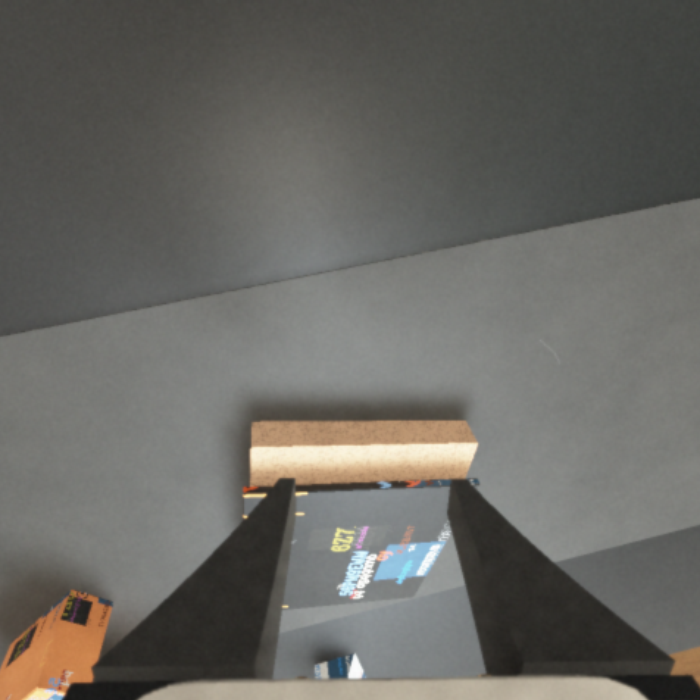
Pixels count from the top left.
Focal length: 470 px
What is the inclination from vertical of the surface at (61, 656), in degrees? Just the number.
0
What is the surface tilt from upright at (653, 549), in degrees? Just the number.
90
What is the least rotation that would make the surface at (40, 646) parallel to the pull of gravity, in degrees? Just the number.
0
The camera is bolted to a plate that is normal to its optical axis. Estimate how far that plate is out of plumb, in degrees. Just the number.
56
